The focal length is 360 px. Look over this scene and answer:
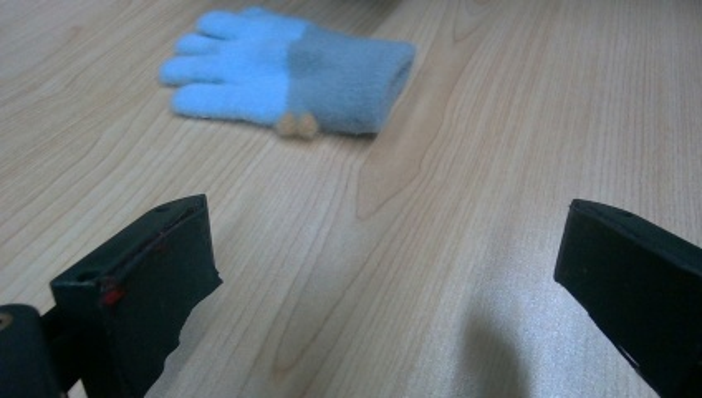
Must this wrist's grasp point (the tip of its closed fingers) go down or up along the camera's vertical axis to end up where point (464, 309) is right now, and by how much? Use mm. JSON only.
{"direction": "down", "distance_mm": 28}

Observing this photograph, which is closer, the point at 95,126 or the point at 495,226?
the point at 495,226

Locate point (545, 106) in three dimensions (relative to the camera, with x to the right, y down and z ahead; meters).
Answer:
(0.091, -0.043, 0.168)

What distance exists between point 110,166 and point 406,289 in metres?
0.137

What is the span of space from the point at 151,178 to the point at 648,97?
230 mm

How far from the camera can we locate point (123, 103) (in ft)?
0.595

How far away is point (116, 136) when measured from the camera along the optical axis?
0.548 feet

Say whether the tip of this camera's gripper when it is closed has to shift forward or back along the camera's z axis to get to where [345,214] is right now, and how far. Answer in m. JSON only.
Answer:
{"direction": "forward", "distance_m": 0.024}

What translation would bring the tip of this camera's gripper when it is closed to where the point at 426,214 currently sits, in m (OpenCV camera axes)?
(0.019, -0.002, 0.023)

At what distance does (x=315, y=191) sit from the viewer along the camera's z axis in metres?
0.145

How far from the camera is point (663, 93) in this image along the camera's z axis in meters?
0.170

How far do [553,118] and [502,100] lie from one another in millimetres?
24

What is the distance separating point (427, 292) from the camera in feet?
0.390

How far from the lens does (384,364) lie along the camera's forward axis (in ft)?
0.350

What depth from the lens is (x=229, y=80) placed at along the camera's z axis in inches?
6.92

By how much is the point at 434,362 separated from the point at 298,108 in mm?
113

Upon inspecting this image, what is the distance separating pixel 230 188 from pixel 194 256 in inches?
3.07

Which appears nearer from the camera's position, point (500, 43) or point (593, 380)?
point (593, 380)

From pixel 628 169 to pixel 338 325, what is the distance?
0.131 m

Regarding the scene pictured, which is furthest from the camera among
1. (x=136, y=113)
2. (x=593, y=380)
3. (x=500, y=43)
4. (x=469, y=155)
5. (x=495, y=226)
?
(x=500, y=43)

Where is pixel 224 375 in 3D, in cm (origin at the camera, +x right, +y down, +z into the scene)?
(-3.8, 5.2, 10.6)

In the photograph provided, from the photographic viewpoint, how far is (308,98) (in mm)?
158

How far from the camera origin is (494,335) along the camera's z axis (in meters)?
0.110

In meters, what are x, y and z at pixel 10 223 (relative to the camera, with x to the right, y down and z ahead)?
(-0.135, 0.009, 0.141)

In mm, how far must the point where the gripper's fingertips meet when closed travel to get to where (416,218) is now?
27

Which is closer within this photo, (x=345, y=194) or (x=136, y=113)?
(x=345, y=194)

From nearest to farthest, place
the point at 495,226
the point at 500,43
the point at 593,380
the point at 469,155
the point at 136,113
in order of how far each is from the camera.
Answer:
the point at 593,380
the point at 495,226
the point at 469,155
the point at 136,113
the point at 500,43
